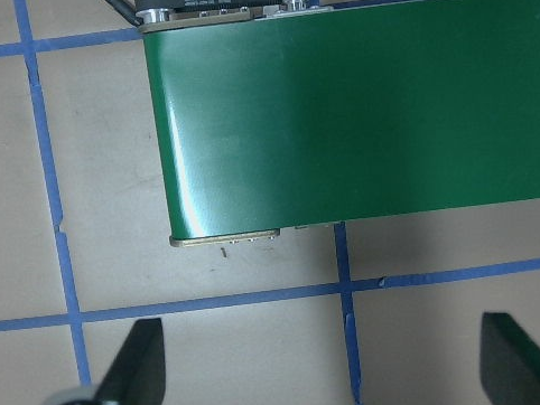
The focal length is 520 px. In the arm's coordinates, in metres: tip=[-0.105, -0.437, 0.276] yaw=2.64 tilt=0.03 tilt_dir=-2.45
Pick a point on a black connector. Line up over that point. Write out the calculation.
Black connector: pixel (121, 5)
Where the gripper would land: (294, 196)
Gap right in the image ~ -0.135 m
Gap up in the image ~ 0.148 m
Image right, in the arm's axes = (cos(yaw), sin(yaw)) = (cos(2.64), sin(2.64)) = (-0.877, 0.481)
Image up, in the arm's axes = (-sin(yaw), cos(yaw)) = (-0.481, -0.877)
Move = gap right * image right + gap up * image up = -0.135 * (-0.877, 0.481) + 0.148 * (-0.481, -0.877) = (0.047, -0.195) m
Goal = tip + move = (-0.105, -0.437) + (0.047, -0.195) = (-0.058, -0.632) m
Distance to move = sqrt(0.047**2 + (-0.195)**2) = 0.201 m
Lined up before the move (within 0.02 m)? 0.201 >= 0.02, so no
